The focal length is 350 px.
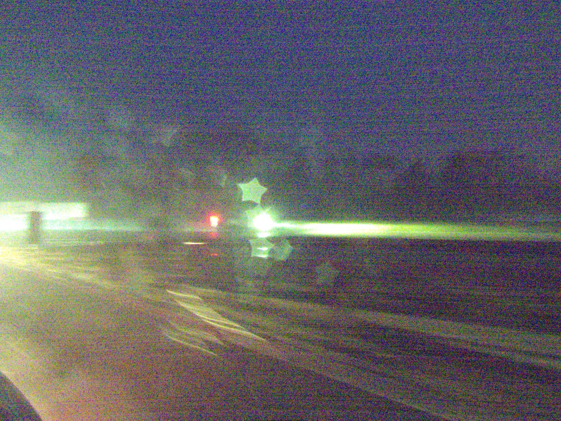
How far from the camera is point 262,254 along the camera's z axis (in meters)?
12.6

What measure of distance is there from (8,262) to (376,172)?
7357 cm

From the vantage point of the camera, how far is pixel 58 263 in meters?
9.96

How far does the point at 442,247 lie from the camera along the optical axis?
9367 mm

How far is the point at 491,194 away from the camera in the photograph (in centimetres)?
5412

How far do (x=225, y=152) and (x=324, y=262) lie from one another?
61.5 m

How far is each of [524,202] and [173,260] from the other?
52.6 metres

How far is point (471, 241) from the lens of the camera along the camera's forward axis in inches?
361

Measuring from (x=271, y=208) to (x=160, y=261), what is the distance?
169 feet

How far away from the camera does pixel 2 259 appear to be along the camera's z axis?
1144cm

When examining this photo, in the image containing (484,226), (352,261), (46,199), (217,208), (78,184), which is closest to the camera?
(352,261)

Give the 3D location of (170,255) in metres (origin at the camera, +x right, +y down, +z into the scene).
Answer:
(-3.80, 1.50, 12.07)

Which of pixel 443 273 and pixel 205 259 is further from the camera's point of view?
pixel 205 259

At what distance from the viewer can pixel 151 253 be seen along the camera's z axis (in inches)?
504

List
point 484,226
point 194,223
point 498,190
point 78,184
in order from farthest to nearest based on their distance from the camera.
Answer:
1. point 498,190
2. point 194,223
3. point 484,226
4. point 78,184

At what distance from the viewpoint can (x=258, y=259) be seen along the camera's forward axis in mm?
10859

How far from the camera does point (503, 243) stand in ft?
29.1

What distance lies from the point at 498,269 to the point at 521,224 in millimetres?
19595

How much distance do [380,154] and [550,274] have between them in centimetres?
7334

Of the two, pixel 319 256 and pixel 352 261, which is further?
pixel 319 256

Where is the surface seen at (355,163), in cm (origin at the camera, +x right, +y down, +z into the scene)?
(1710, -1035, 7955)

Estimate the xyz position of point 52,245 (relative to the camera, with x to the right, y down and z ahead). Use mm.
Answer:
(-11021, 1634, 16844)

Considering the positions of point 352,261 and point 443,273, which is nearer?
point 443,273
